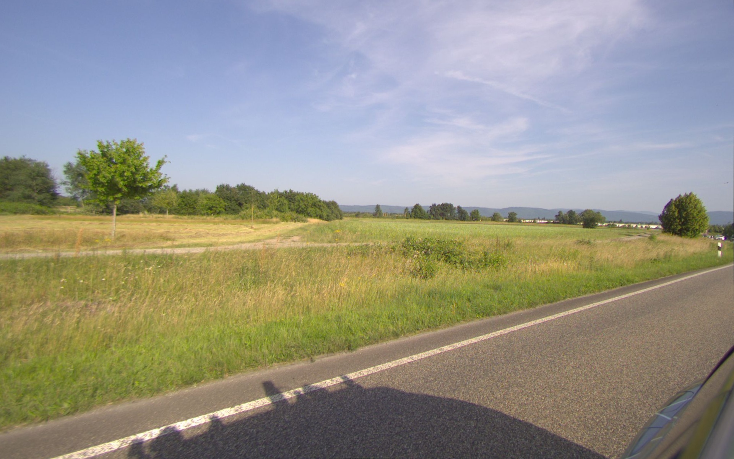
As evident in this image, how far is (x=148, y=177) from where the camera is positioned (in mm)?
17573

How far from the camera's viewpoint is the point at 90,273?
783cm

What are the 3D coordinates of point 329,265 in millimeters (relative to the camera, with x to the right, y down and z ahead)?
(-989, 1167, 11531)

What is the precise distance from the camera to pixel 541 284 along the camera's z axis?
9917mm

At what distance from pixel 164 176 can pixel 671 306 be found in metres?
20.0

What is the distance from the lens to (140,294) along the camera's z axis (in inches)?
295

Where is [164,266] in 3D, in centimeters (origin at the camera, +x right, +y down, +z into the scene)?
(-487, 97, 932)

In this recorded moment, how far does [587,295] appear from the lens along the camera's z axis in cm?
876

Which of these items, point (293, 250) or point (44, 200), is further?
point (44, 200)

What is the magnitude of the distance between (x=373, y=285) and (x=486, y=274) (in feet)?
14.9

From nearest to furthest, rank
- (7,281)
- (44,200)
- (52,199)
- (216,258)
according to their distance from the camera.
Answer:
1. (7,281)
2. (216,258)
3. (44,200)
4. (52,199)

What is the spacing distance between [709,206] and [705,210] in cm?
120

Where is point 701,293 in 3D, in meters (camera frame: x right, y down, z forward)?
(8.22, 1.59, 9.20)

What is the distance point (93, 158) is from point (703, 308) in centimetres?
2075

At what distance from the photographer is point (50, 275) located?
7.71 metres

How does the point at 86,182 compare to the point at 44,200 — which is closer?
the point at 86,182

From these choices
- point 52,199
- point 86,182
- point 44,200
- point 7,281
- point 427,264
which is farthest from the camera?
point 52,199

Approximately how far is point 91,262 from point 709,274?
18865 millimetres

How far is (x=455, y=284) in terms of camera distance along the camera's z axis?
32.1 feet

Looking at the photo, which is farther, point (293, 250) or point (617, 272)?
point (617, 272)

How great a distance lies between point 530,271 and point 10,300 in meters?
12.6

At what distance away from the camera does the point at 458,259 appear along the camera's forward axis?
47.2ft

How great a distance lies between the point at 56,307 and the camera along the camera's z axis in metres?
6.65
